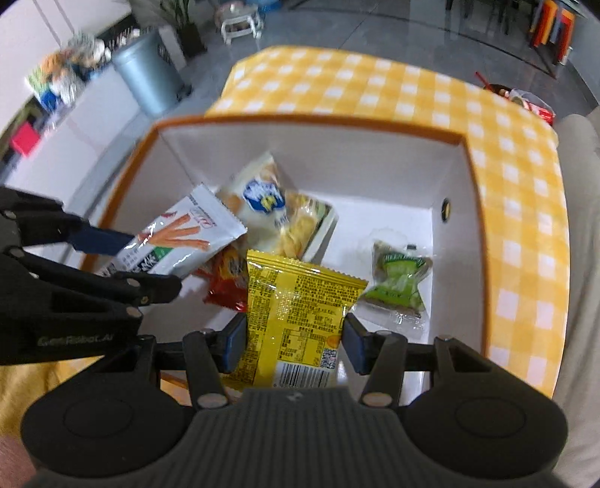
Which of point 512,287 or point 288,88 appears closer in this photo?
point 512,287

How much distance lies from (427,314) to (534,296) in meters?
0.143

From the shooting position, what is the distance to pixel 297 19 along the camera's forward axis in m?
1.437

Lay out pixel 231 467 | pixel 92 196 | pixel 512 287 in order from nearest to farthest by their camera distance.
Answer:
pixel 231 467
pixel 512 287
pixel 92 196

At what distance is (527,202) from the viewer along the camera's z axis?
0.890ft

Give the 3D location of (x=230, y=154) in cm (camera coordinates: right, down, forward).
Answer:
(-6.7, -10.0, 27.0)

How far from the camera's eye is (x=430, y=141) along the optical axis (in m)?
0.199

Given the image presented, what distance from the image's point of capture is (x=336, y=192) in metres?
0.298

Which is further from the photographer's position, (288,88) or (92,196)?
(92,196)

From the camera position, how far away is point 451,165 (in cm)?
21.1

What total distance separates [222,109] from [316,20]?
168.5 cm

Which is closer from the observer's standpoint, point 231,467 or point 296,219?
point 231,467

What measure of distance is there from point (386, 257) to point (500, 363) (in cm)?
16.5

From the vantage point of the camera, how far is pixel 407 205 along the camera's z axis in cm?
28.7

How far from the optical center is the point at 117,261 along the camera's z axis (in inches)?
6.75

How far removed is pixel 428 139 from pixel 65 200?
1.446 m

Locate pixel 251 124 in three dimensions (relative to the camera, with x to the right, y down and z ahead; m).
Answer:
(-0.039, -0.113, 0.226)

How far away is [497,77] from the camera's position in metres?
1.010

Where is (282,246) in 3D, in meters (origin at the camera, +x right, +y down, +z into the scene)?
(-0.011, -0.006, 0.228)

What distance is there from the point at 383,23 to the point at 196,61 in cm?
122.7

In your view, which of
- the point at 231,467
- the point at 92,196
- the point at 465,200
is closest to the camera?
the point at 231,467

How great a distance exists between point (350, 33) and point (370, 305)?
67.19 inches

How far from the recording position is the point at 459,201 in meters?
0.198
